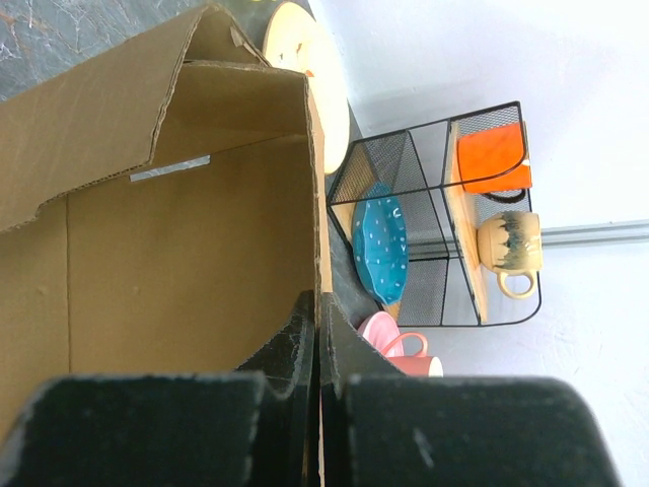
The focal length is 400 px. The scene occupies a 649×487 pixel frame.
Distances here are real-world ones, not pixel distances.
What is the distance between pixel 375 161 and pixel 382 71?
0.142m

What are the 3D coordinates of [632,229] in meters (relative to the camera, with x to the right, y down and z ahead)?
(0.546, -0.026, 0.692)

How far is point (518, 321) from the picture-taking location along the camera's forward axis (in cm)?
67.5

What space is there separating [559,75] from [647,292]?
1.216 feet

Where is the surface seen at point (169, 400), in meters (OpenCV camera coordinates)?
(-0.013, 0.013, 0.033)

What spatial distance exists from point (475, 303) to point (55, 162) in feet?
1.956

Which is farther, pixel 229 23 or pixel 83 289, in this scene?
pixel 83 289

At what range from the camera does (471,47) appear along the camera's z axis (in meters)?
0.566

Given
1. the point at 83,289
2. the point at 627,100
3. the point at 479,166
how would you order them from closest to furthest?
1. the point at 83,289
2. the point at 479,166
3. the point at 627,100

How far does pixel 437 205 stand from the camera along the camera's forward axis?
762 mm

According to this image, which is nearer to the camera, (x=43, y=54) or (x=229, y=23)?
(x=229, y=23)

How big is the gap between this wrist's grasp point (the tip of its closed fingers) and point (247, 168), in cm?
7.3

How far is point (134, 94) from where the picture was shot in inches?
4.35

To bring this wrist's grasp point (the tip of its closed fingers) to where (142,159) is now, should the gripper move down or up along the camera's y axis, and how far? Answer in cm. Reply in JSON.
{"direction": "up", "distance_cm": 4.2}

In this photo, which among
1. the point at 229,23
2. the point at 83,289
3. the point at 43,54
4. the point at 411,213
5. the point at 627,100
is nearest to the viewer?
the point at 229,23

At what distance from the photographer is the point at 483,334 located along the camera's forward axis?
0.687m

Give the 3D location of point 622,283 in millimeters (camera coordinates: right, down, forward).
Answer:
(497, 65, 651)

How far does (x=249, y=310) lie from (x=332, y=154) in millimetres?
384

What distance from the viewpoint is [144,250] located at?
198 mm

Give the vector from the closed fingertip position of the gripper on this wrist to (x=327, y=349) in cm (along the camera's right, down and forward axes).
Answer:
(0.3, 0.3, -5.8)

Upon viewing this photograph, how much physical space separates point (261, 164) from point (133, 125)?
0.259ft

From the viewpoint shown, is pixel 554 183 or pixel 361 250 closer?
pixel 361 250

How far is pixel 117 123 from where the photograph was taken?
4.29 inches

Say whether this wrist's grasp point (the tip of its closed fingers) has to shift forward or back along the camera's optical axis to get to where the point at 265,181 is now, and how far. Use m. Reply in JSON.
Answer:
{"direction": "forward", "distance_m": 0.032}

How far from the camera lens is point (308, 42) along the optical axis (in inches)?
20.16

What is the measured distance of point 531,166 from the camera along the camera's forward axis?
0.678m

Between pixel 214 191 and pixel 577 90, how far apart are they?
601 mm
